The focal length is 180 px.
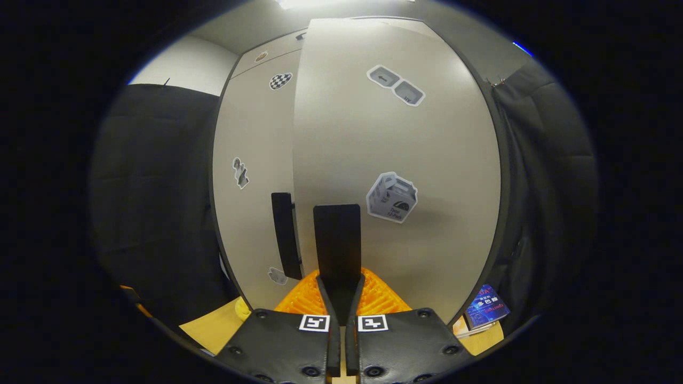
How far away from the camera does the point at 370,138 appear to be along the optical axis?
18.1cm

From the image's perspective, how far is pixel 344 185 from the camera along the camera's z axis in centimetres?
19.7

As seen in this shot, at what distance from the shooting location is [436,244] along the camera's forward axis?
18.3cm

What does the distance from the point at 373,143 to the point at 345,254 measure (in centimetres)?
13.4

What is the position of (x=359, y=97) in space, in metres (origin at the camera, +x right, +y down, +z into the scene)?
(0.019, -0.133, 0.175)

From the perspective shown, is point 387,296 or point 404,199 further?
point 404,199

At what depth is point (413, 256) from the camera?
0.631 ft

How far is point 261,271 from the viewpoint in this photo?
0.296m

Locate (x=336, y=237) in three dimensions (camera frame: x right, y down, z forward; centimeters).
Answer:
(-0.5, 3.5, 12.5)

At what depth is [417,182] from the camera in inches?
6.96

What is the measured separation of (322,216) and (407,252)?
5.20 inches

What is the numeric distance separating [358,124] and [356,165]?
0.178 feet

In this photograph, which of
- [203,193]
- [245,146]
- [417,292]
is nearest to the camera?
[417,292]

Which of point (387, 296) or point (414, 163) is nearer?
point (387, 296)

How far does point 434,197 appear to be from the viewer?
0.573 feet

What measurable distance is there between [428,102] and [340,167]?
141 mm

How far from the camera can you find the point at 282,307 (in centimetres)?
7.6
